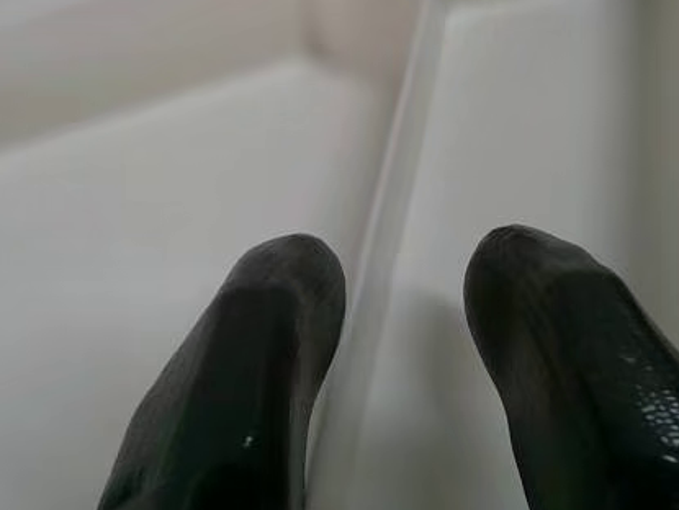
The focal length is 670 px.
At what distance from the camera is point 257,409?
0.207 feet

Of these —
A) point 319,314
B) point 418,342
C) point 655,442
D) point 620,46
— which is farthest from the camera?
point 620,46

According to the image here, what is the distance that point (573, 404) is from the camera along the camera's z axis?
0.06 meters

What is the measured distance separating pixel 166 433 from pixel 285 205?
9.0 cm

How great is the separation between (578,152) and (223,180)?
0.261ft

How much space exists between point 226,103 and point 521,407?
0.387 ft

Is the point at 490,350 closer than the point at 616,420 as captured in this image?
No

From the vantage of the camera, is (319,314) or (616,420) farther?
(319,314)

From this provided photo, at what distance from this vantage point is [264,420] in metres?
0.06

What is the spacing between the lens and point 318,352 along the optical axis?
0.08 metres

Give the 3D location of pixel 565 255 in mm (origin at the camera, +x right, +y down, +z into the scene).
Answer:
(27, 0, 79)

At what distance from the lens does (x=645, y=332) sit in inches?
2.62

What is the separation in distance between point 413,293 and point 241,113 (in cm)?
7.3

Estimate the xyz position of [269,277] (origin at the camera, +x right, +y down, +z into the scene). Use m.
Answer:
(-0.008, 0.003, 0.080)

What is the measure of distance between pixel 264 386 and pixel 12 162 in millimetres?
140

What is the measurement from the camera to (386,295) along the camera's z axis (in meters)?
0.12

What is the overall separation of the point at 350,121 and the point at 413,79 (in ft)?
0.08

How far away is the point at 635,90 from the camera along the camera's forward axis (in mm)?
141

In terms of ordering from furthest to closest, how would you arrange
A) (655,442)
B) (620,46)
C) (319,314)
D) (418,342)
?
(620,46), (418,342), (319,314), (655,442)

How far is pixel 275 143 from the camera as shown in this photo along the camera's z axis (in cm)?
16.0

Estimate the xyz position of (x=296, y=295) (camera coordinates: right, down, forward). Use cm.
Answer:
(-0.5, 0.5, 7.7)

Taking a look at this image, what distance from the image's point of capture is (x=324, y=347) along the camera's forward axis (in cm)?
8.5
